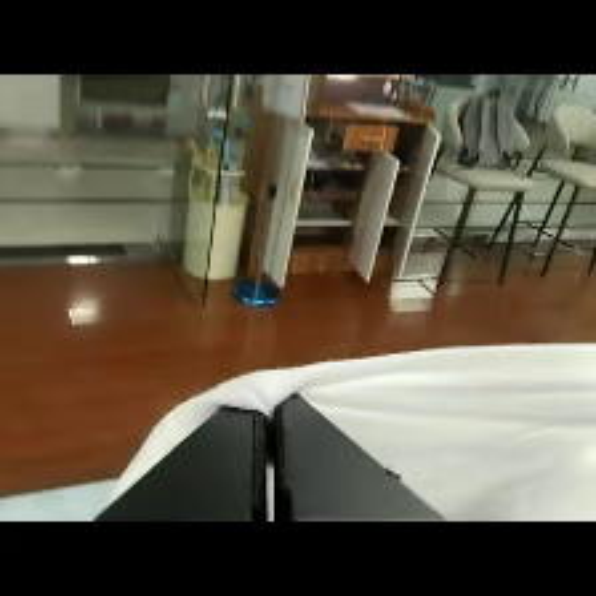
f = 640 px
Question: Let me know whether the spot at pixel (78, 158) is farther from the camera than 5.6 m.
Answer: No

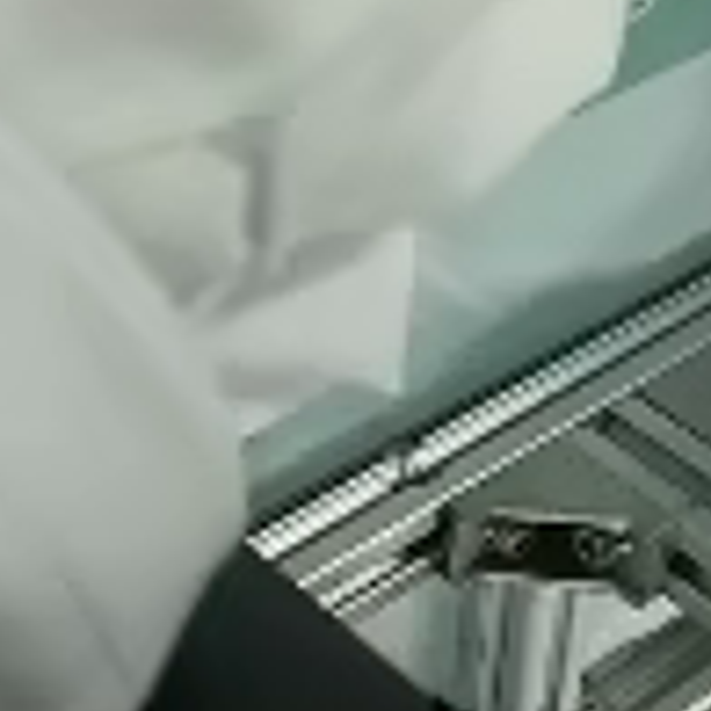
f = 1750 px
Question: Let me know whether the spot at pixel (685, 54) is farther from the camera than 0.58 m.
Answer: No

